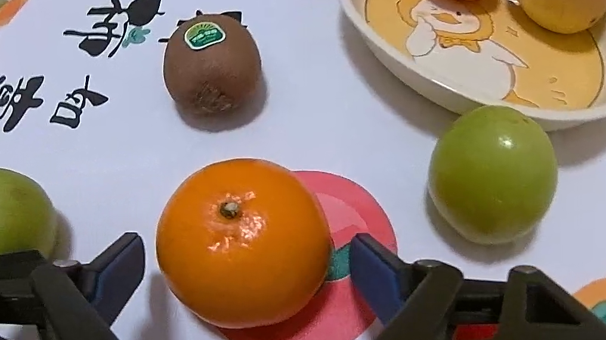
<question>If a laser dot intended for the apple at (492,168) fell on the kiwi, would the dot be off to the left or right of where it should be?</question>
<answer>Left</answer>
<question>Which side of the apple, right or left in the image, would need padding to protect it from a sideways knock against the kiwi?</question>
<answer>Left</answer>
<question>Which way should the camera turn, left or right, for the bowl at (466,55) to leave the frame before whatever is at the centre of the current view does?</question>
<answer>Left</answer>
